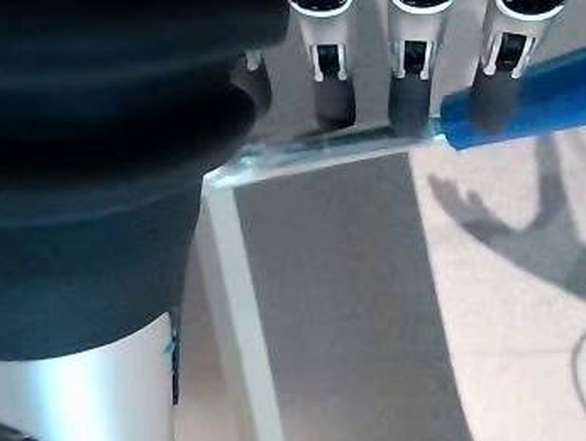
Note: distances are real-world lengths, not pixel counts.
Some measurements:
The direct distance between the point at [298, 202] and the point at [536, 107] works out to 41.5 centimetres.
Of the pair the point at [298, 202] and the point at [7, 396], the one farther out is the point at [298, 202].
Relative to the camera, the point at [541, 273] sits at a depth of 45.7 centimetres.
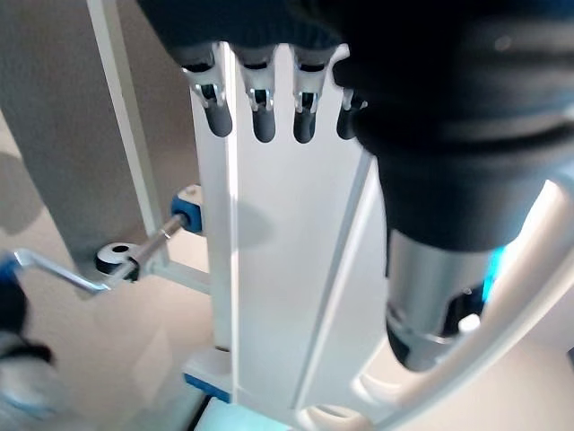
The direct distance between the point at [382, 328] and the point at [48, 121] works out to 61.8 centimetres.
Of the pair the point at [48, 121] and the point at [443, 272], the one farther out is the point at [48, 121].
Relative to the camera, the point at [293, 374] sits at a depth of 38.9 centimetres.
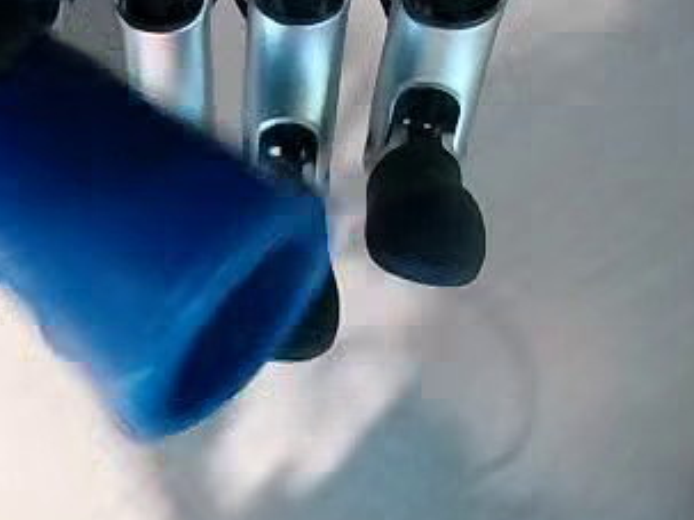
The direct distance between the point at [333, 3] and the point at [301, 129] works out to 2.6 centimetres.
Relative to the camera, the point at [333, 3] sits at a depth of 13.5 centimetres.
